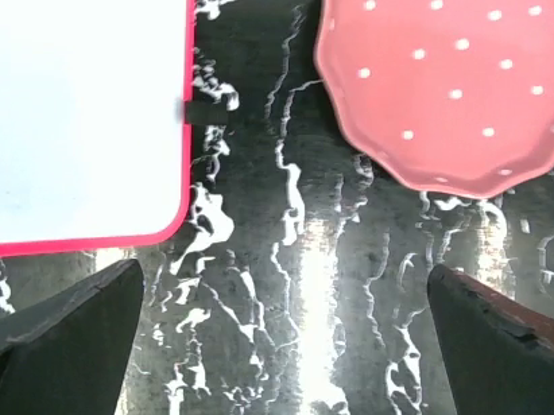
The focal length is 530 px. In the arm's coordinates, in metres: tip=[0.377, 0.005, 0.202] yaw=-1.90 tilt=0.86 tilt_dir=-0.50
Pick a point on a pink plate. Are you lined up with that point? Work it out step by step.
Pink plate: at (460, 46)
Where the gripper would land if it went straight down: (232, 234)
Offset right in the image ≈ 0.147 m
Offset up in the image ≈ 0.124 m
Image right, in the arm's axes = (cos(yaw), sin(yaw)) = (cos(-1.90), sin(-1.90)) = (-0.323, -0.946)
Image up, in the arm's axes = (-sin(yaw), cos(yaw)) = (0.946, -0.323)
Move = offset right × image right + offset up × image up = 0.147 × (-0.323, -0.946) + 0.124 × (0.946, -0.323) = (0.070, -0.179) m
Goal = tip + move = (0.377, 0.005) + (0.070, -0.179) = (0.447, -0.174) m
Distance to move = √(0.070² + (-0.179)²) = 0.192 m
Lined up (within 0.02 m)? 0.192 ≥ 0.02, so no
